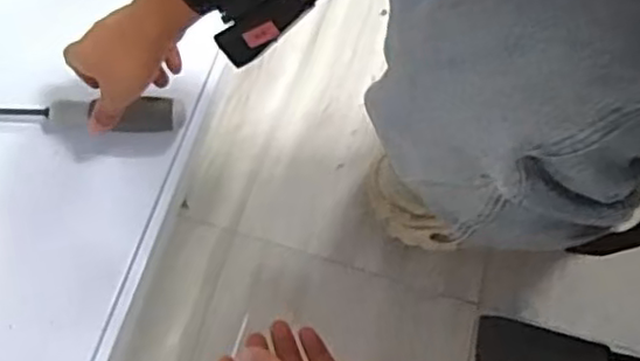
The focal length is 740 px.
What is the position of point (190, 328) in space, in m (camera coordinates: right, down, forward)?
(-0.125, 0.142, 0.722)

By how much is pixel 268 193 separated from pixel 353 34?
21.4 cm

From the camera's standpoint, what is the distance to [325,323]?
73.2 cm

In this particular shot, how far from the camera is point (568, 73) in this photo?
0.343 m

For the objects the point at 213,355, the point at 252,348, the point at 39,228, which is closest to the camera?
the point at 252,348

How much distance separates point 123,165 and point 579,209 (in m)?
0.374

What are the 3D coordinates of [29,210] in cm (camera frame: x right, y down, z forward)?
(-24.2, 2.5, 61.0)

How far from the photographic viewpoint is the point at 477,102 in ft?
1.190

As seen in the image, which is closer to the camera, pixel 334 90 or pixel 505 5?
pixel 505 5

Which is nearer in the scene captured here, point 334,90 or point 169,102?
point 169,102

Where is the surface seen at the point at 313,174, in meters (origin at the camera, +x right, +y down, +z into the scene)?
(-0.007, -0.007, 0.793)

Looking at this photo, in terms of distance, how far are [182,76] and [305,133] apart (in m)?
0.215

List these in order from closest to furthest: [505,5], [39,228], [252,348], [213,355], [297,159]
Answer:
1. [505,5]
2. [252,348]
3. [39,228]
4. [213,355]
5. [297,159]

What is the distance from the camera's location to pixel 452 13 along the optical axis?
36.4 cm

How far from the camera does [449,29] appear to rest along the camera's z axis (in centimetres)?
36.3

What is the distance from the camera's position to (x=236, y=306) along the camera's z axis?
736 mm

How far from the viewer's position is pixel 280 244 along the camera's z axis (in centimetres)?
76.1

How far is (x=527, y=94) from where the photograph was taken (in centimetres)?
34.9

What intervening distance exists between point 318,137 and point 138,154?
24.0 centimetres

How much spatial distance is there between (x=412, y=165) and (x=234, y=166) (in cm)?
35.1

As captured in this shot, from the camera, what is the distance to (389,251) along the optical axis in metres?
0.760

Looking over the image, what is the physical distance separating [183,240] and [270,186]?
4.19 inches

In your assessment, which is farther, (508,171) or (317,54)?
(317,54)
